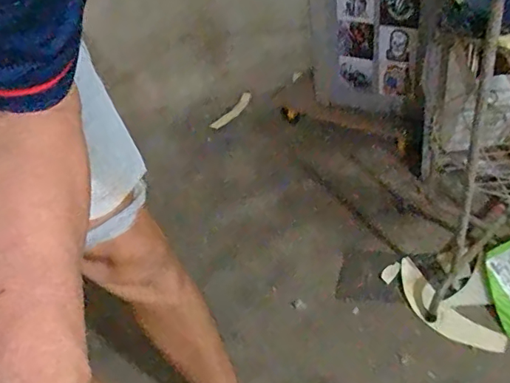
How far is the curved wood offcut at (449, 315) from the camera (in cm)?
101.8
